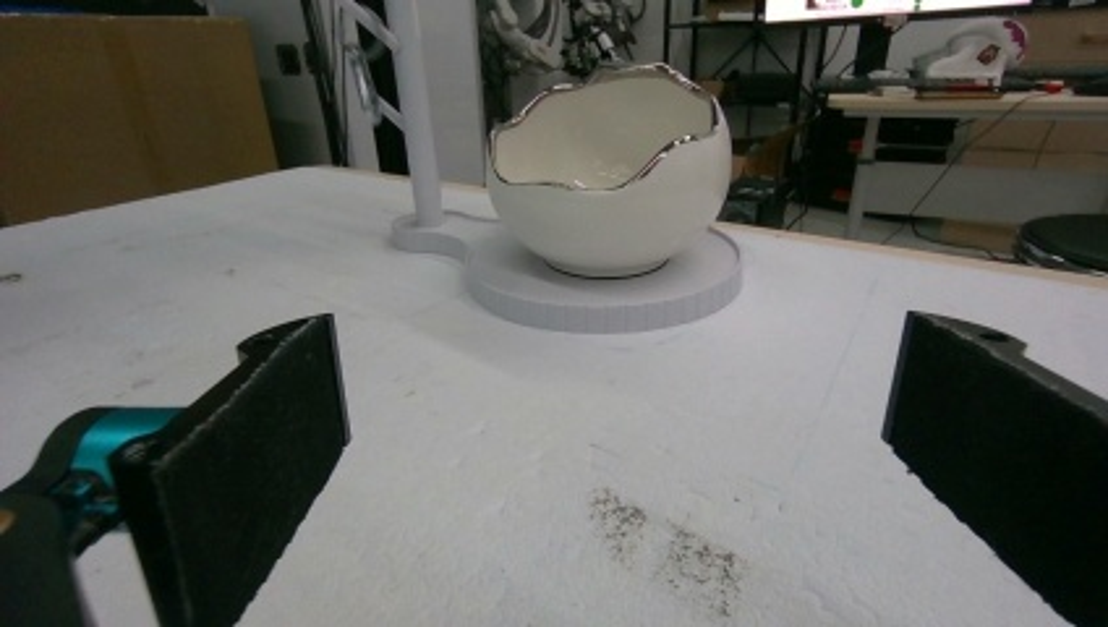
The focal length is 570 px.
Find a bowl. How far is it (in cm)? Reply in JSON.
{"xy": [610, 155], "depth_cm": 35.8}
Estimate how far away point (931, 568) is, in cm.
15.4
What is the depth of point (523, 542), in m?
0.169
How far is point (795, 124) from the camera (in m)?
2.597
